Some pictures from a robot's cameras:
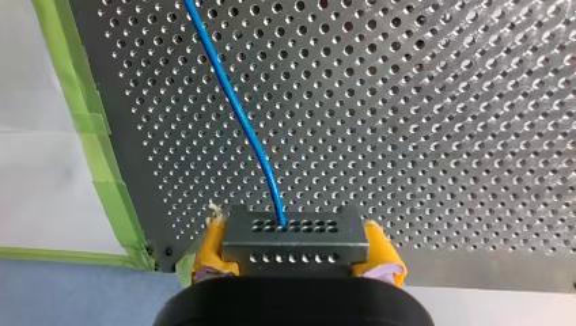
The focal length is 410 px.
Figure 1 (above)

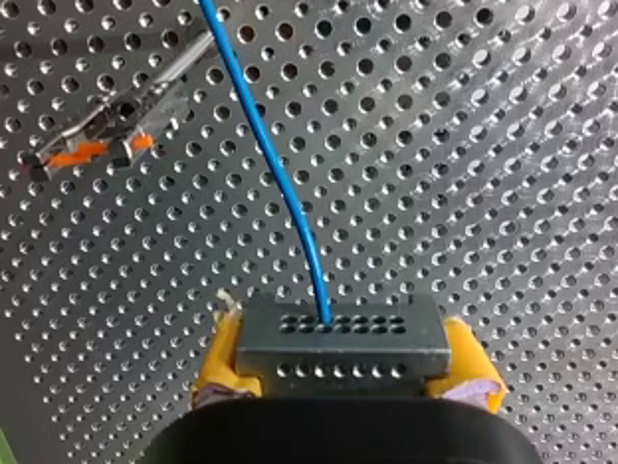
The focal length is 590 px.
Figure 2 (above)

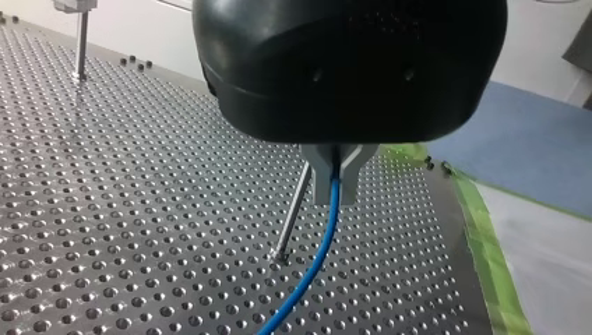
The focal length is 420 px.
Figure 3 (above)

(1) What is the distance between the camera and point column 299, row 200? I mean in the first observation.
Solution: About 46.8 centimeters
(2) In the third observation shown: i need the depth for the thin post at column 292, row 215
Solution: About 35.3 centimeters
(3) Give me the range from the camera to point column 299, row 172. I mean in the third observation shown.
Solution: About 53.0 centimeters
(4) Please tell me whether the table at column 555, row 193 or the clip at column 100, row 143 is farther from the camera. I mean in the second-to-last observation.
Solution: The table
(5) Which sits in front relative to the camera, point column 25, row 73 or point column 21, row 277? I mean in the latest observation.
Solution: Point column 21, row 277
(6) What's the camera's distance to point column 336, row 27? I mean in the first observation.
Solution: About 35.6 centimeters
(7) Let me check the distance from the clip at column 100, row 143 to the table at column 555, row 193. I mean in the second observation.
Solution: About 26.1 centimeters
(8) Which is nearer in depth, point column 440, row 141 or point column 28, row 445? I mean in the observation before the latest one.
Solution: Point column 440, row 141
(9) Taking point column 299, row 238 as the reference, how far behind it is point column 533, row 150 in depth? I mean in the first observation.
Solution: About 26.0 centimeters
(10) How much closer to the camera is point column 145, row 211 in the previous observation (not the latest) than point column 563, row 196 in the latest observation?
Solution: 41.5 centimeters
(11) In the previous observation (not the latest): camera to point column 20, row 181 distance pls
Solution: About 36.5 centimeters
